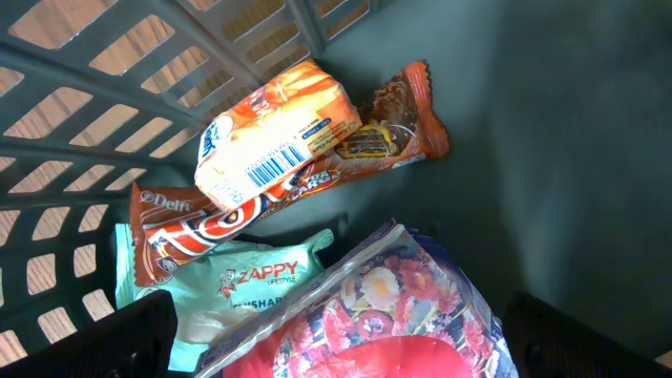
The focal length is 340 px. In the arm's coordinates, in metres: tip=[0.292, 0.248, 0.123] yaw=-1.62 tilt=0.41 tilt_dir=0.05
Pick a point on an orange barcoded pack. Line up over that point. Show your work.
Orange barcoded pack: pixel (278, 132)
Spot straight below the gripper: (339, 271)
Error right in the picture: about -0.027 m
Error up in the picture: about 0.056 m
Picture right, in the arm's axes = (cos(yaw), sin(yaw)) = (cos(-1.62), sin(-1.62)) = (-0.049, -0.999)
Picture up, in the arm's axes = (-sin(yaw), cos(yaw)) = (0.999, -0.049)
Move = error right * picture right + error up * picture up = -0.027 * (-0.049, -0.999) + 0.056 * (0.999, -0.049) = (0.057, 0.024) m
New position = tip + move = (0.292, 0.248) + (0.057, 0.024) = (0.349, 0.272) m
Length of the move = sqrt(0.057^2 + 0.024^2) = 0.062 m
Already lined up (within 0.02 m)? 0.062 >= 0.02, so no
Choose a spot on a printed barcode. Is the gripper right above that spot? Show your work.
Printed barcode: pixel (268, 166)
Spot straight below the gripper: (339, 271)
Error right in the picture: about -0.032 m
Error up in the picture: about 0.041 m
Picture right, in the arm's axes = (cos(yaw), sin(yaw)) = (cos(-1.62), sin(-1.62)) = (-0.049, -0.999)
Picture up, in the arm's axes = (-sin(yaw), cos(yaw)) = (0.999, -0.049)
Move = error right * picture right + error up * picture up = -0.032 * (-0.049, -0.999) + 0.041 * (0.999, -0.049) = (0.043, 0.030) m
New position = tip + move = (0.292, 0.248) + (0.043, 0.030) = (0.335, 0.278) m
Length of the move = sqrt(0.043^2 + 0.030^2) = 0.052 m
Lined up (within 0.02 m)? 0.052 >= 0.02, so no
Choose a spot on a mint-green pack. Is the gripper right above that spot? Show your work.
Mint-green pack: pixel (248, 289)
Spot straight below the gripper: (339, 271)
Error right in the picture: about -0.047 m
Error up in the picture: about -0.020 m
Picture right, in the arm's axes = (cos(yaw), sin(yaw)) = (cos(-1.62), sin(-1.62)) = (-0.049, -0.999)
Picture up, in the arm's axes = (-sin(yaw), cos(yaw)) = (0.999, -0.049)
Move = error right * picture right + error up * picture up = -0.047 * (-0.049, -0.999) + (-0.020) * (0.999, -0.049) = (-0.018, 0.048) m
New position = tip + move = (0.292, 0.248) + (-0.018, 0.048) = (0.274, 0.296) m
Length of the move = sqrt((-0.018)^2 + 0.048^2) = 0.051 m
Lined up (within 0.02 m)? 0.051 >= 0.02, so no
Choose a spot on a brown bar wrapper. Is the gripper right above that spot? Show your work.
Brown bar wrapper: pixel (173, 227)
Spot straight below the gripper: (339, 271)
Error right in the picture: about -0.079 m
Error up in the picture: about 0.013 m
Picture right, in the arm's axes = (cos(yaw), sin(yaw)) = (cos(-1.62), sin(-1.62)) = (-0.049, -0.999)
Picture up, in the arm's axes = (-sin(yaw), cos(yaw)) = (0.999, -0.049)
Move = error right * picture right + error up * picture up = -0.079 * (-0.049, -0.999) + 0.013 * (0.999, -0.049) = (0.017, 0.078) m
New position = tip + move = (0.292, 0.248) + (0.017, 0.078) = (0.309, 0.326) m
Length of the move = sqrt(0.017^2 + 0.078^2) = 0.080 m
Lined up (within 0.02 m)? 0.080 >= 0.02, so no
